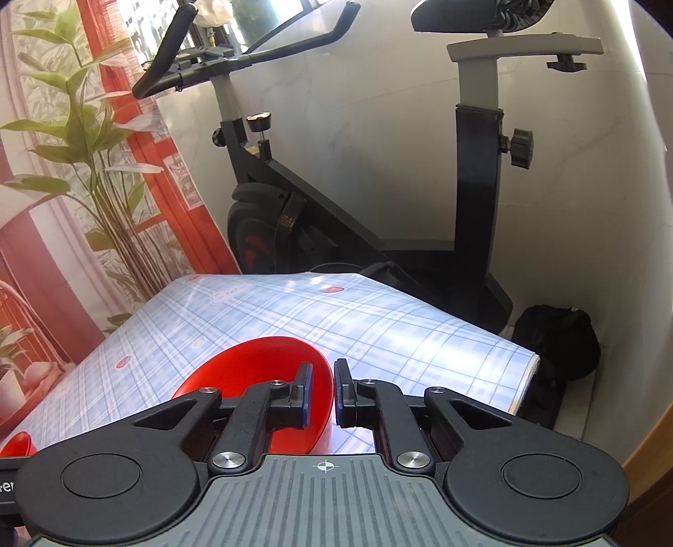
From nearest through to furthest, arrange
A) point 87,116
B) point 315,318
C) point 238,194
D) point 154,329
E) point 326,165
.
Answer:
point 315,318, point 154,329, point 87,116, point 238,194, point 326,165

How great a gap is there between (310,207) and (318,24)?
0.545m

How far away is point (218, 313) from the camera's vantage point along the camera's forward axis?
0.379 meters

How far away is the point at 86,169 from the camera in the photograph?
1.701 ft

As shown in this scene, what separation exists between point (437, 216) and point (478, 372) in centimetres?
68.2

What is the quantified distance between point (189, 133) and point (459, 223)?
968 millimetres

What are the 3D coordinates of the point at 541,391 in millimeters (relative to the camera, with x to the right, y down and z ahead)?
(489, 220, 553)

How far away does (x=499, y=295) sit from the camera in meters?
0.498

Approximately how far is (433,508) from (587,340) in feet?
2.629

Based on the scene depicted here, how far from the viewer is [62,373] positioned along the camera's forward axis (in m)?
0.544

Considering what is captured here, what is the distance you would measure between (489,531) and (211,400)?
0.078 metres

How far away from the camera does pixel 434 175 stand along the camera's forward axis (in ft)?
2.341

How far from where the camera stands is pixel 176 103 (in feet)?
2.904

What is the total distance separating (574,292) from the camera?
592 mm

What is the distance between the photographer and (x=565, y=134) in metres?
0.428

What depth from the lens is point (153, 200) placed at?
646mm

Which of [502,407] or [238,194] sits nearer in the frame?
[502,407]

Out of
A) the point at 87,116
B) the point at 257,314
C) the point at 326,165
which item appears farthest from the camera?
the point at 326,165

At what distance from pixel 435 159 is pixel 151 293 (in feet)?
2.524

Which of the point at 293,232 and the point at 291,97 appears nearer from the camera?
the point at 293,232

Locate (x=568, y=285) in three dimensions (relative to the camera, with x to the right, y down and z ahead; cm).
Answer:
(60.2, -2.0, 59.6)

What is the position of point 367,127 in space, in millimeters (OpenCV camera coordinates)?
(120, -448, 760)

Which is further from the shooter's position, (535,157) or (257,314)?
(535,157)
